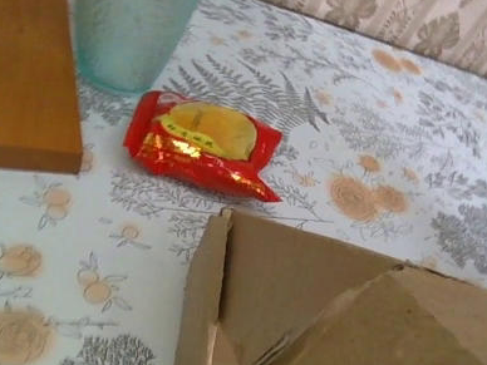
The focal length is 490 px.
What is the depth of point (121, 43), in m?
0.294
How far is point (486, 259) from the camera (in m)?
0.415
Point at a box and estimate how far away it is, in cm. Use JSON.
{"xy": [337, 361], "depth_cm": 8.9}
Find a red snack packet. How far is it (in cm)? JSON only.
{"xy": [211, 146], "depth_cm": 30.1}
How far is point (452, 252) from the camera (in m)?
0.398
